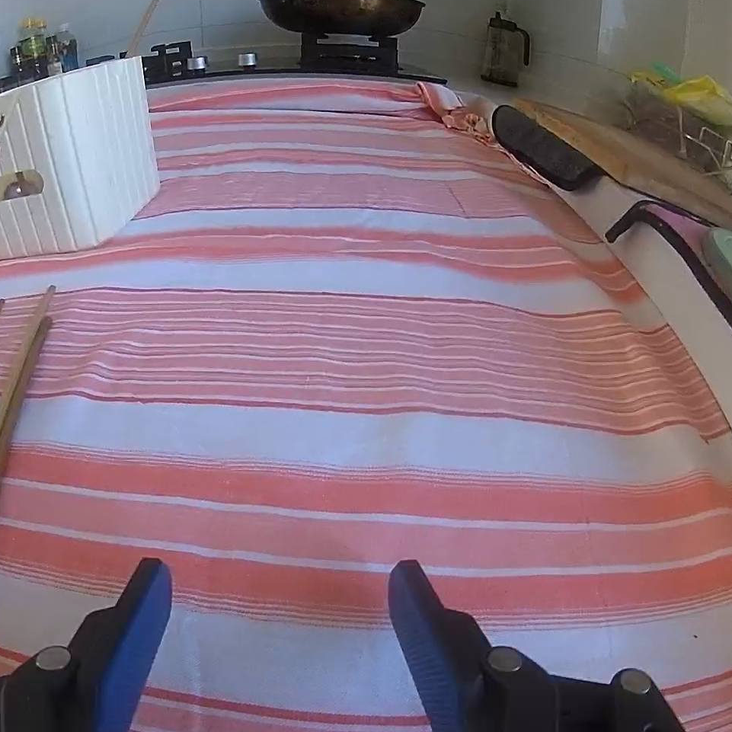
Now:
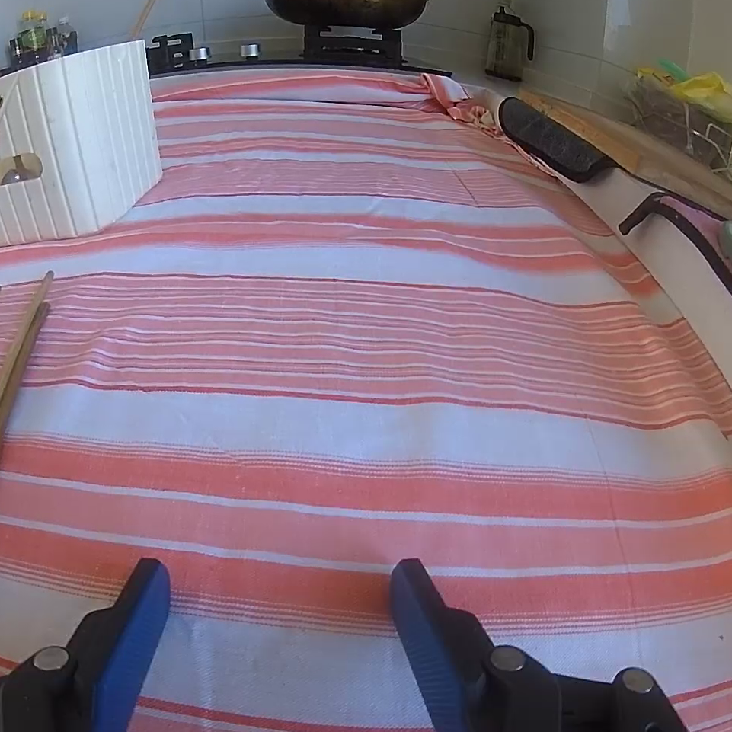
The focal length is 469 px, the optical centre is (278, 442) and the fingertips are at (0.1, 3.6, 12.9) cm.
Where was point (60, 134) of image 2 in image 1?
[60, 149]
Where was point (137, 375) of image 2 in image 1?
[135, 387]
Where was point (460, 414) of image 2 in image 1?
[438, 423]
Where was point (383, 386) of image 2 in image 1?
[366, 396]
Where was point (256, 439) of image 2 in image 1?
[244, 447]
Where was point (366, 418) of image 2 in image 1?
[348, 427]
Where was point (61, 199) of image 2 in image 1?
[61, 213]
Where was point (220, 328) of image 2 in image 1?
[213, 341]
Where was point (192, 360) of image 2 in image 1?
[187, 372]
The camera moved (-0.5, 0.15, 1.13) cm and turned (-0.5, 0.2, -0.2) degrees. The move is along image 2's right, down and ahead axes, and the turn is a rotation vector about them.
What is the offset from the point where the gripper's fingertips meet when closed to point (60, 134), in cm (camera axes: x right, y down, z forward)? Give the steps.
Match in image 1: (60, 149)
Lens distortion: too large to triangulate
Depth ≈ 21.0 cm
Right of the camera ≈ -12.8 cm
Down from the camera ≈ -18.1 cm
From the fingertips = (right, down, depth) - fingertips = (-12.8, -18.1, 21.0) - (0.1, 3.6, 12.9) = (-12.9, -21.7, 8.1) cm
Between the fingers? no
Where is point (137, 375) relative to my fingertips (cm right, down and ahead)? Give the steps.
Match in image 1: (135, 387)
Lens distortion: small
Without the rotation = (135, 387) rotated by (0.5, -0.2, 0.2) degrees = (133, 382)
Shift in y = 382 - 375 = 7 px, too small to triangulate
Depth ≈ 17.6 cm
Right of the camera ≈ -5.5 cm
Down from the camera ≈ -2.6 cm
From the fingertips = (right, down, depth) - fingertips = (-5.5, -2.6, 17.6) - (0.1, 3.6, 12.9) = (-5.6, -6.2, 4.7) cm
Between the fingers? no
